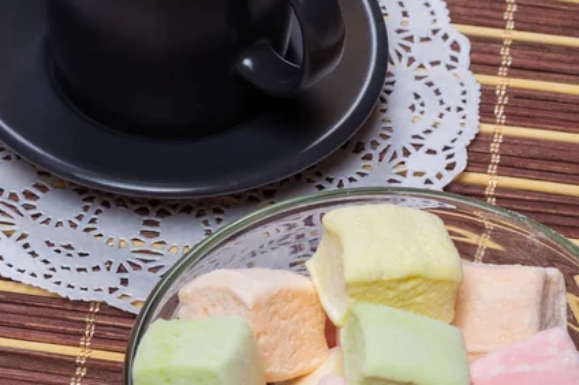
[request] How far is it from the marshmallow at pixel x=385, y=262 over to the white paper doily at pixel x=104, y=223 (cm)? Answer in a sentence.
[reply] Going straight from the marshmallow at pixel x=385, y=262 to the white paper doily at pixel x=104, y=223 covers 8.5cm.
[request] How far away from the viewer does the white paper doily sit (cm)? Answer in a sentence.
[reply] The distance from the camera to the white paper doily is 47.1cm.
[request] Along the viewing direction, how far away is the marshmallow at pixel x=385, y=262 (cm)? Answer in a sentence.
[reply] The z-distance from the camera to the marshmallow at pixel x=385, y=262 is 41.4cm.
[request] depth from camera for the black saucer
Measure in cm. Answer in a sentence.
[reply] The depth at the black saucer is 47.1cm.
